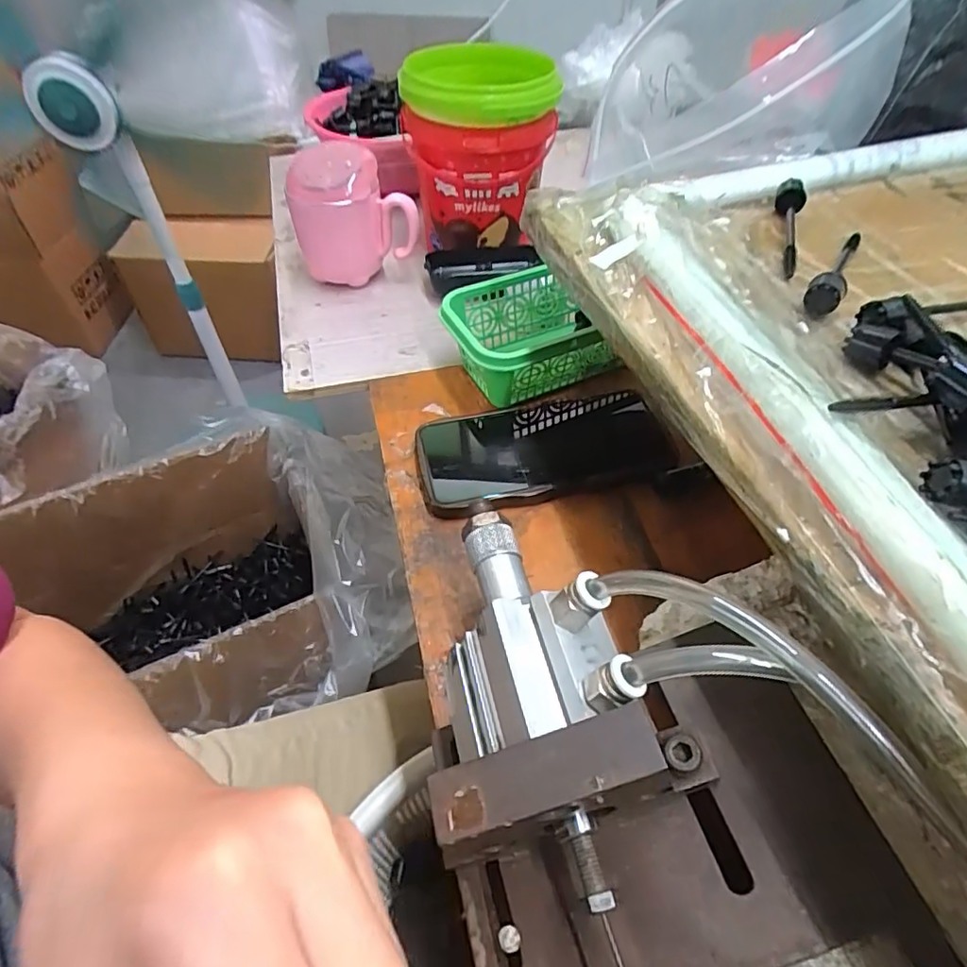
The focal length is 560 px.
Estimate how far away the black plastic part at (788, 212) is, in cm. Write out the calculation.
Endpoints: (799, 179), (784, 278)
Physical span ≈ 5.3 cm
Span in the image = √((799 - 784)² + (278 - 179)²) = 100 px
Distance = focal length × physical span / span in the image = 560 × 5.3 / 100 = 29.7 cm
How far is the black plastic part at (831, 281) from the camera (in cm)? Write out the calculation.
Endpoints: (861, 237), (802, 305)
Physical span ≈ 4.3 cm
Span in the image = √((861 - 802)² + (305 - 237)²) = 90 px
Distance = focal length × physical span / span in the image = 560 × 4.3 / 90 = 26.8 cm
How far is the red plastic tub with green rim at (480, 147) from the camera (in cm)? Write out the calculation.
Endpoints: (480, 42), (480, 249)
Physical span ≈ 19.3 cm
Span in the image = 249 - 42 = 207 px
Distance = focal length × physical span / span in the image = 560 × 19.3 / 207 = 52.2 cm
